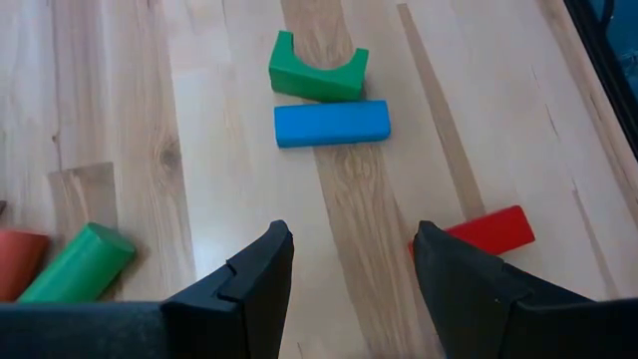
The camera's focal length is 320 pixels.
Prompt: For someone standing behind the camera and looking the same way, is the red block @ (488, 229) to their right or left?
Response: Right.

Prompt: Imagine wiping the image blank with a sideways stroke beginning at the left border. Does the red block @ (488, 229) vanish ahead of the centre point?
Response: No.

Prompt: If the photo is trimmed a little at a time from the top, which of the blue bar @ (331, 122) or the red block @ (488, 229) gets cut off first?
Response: The blue bar.

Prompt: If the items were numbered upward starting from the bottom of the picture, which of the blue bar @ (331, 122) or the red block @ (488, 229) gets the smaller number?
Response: The red block.

